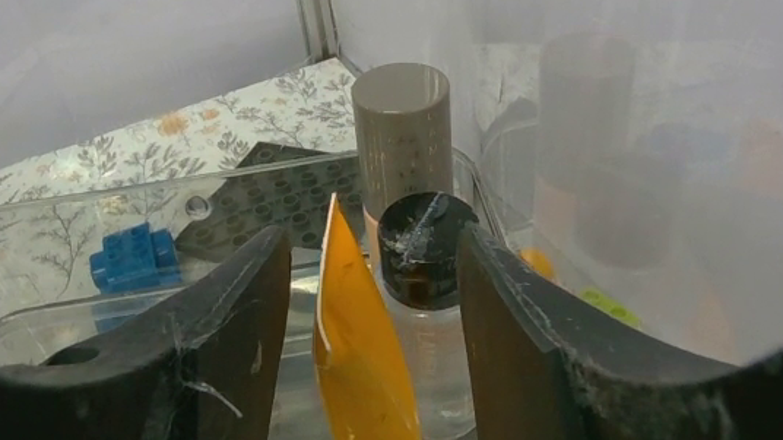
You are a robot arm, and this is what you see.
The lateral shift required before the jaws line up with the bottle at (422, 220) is 1.4 cm to the right.
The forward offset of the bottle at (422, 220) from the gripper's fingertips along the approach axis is 2.3 cm.
